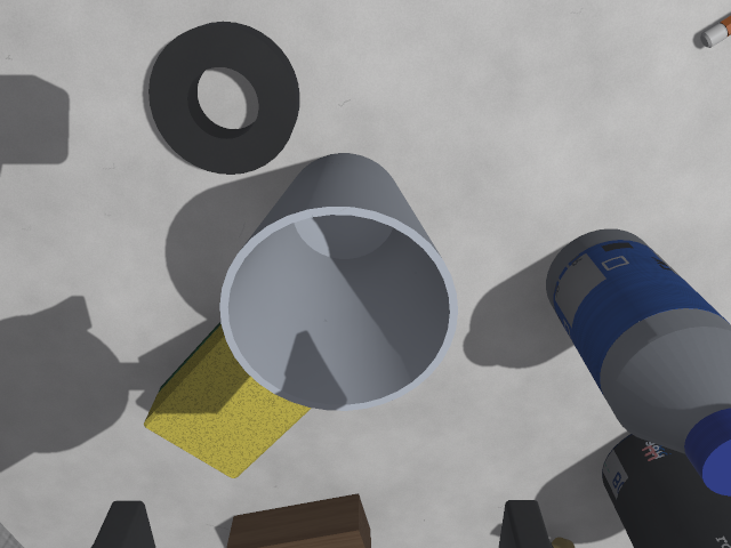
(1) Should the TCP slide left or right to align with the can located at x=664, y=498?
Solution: right
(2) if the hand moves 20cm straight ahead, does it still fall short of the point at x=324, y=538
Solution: no
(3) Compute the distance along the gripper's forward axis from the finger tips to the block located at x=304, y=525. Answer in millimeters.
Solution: ~175mm
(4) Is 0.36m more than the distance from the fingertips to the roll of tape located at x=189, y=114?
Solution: yes
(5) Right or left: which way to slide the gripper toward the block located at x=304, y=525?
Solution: left
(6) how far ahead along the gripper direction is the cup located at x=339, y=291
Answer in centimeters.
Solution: ~16.5cm
